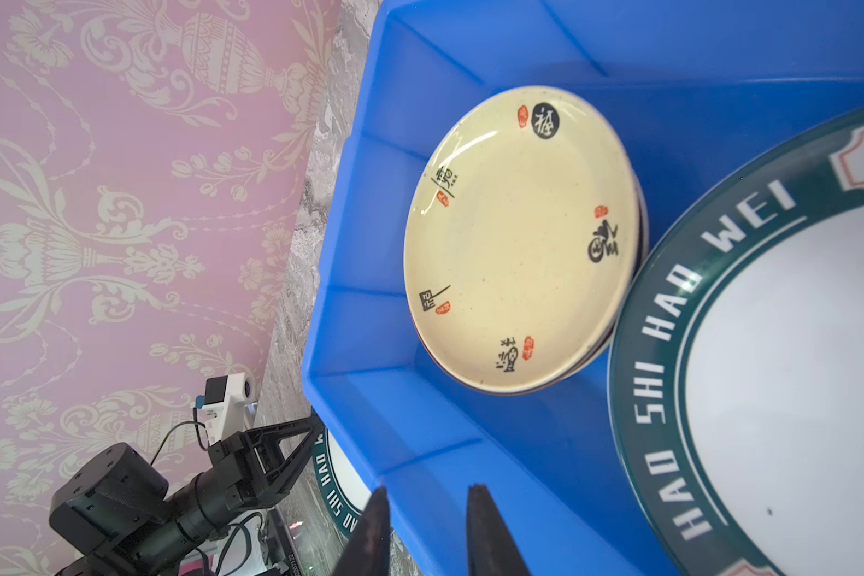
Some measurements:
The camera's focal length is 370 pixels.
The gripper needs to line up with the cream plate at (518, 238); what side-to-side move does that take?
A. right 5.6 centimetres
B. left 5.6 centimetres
A
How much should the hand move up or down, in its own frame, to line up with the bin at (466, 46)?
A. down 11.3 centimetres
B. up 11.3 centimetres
B
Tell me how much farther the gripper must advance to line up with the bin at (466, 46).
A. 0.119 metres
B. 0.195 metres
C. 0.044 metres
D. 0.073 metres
B
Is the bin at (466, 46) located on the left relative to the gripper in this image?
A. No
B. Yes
A
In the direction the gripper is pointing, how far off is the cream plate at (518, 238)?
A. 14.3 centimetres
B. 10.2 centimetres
A
